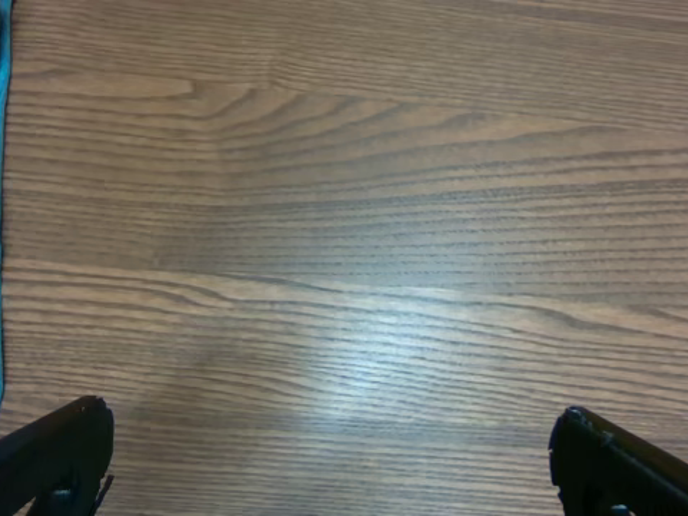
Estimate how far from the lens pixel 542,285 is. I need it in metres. 0.274 metres.
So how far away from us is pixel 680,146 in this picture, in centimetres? 31.0 centimetres.
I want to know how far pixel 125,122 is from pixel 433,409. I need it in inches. 9.6 inches.
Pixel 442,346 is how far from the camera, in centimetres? 25.8 centimetres.
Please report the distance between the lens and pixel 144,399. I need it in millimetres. 235 millimetres.
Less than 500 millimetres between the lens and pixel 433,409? Yep.
